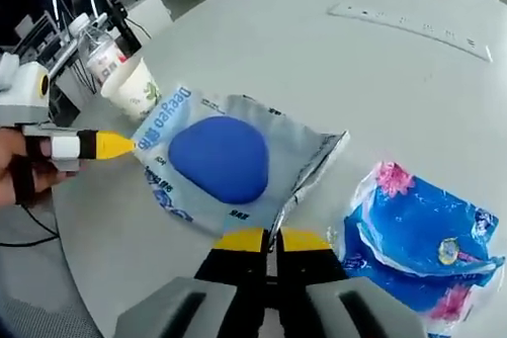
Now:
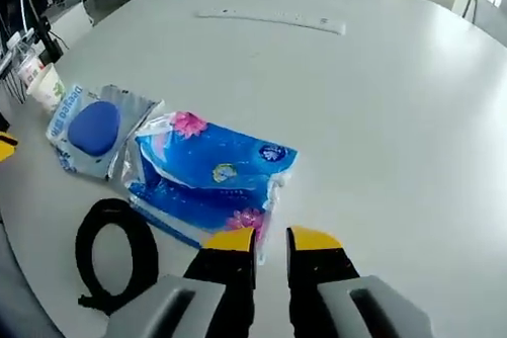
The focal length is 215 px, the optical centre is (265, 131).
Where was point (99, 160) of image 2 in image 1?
[243, 214]
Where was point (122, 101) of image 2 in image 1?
[271, 125]
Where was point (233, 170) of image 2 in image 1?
[456, 246]
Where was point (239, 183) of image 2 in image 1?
[470, 265]
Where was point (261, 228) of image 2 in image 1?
[461, 301]
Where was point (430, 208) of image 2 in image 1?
out of view
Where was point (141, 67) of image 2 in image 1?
[280, 72]
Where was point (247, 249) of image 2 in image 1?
on the gripper
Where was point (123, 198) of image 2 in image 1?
hidden
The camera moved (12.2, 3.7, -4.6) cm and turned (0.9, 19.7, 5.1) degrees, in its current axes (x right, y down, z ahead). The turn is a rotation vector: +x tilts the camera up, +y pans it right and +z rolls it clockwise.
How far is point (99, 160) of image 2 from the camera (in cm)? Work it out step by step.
Match in image 1: (243, 214)
Lens distortion: too large to triangulate
Depth ≈ 18.0 cm
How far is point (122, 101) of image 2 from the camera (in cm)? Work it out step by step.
Match in image 1: (271, 125)
Lens distortion: too large to triangulate
Depth ≈ 22.7 cm
